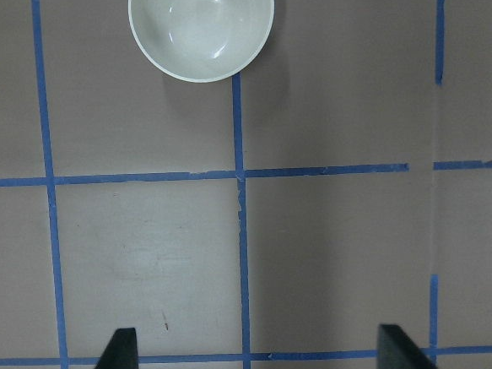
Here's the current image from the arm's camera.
With the gripper as reference, the bowl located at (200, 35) sits to the left.
Looking through the camera, the bowl is about 469 mm away.
In the end effector frame, the vertical misalignment between the approach axis and the bowl is 211 mm up.
